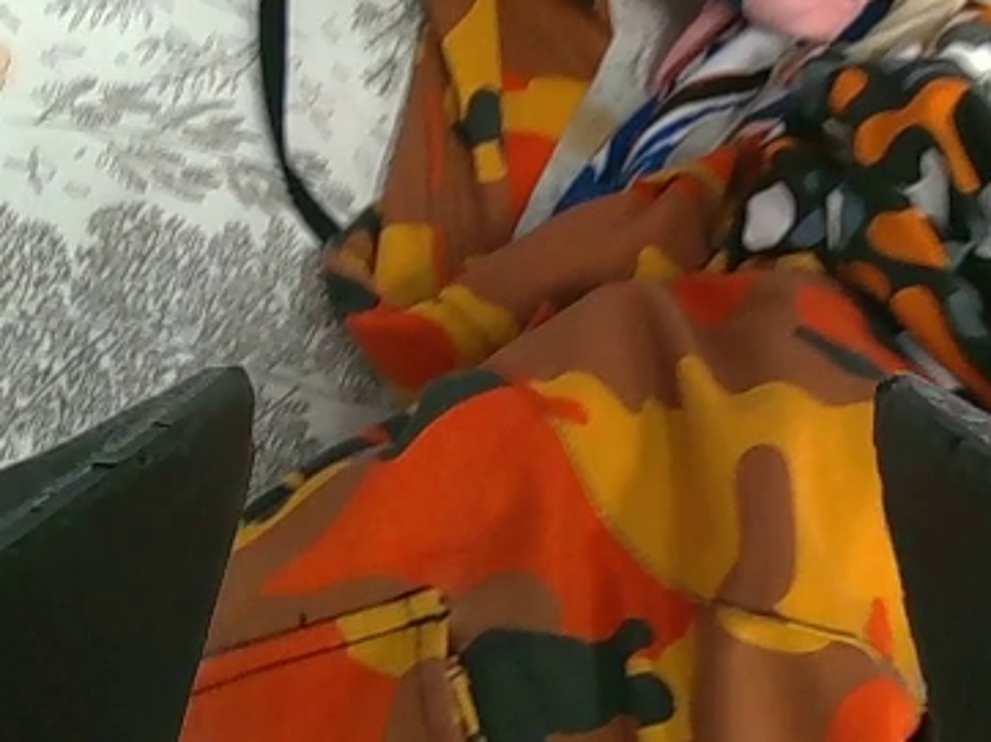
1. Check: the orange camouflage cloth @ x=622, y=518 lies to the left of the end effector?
No.
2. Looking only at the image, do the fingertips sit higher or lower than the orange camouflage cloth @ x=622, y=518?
Higher.
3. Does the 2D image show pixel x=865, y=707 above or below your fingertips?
Below.
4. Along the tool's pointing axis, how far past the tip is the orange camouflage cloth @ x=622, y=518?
0.039m.
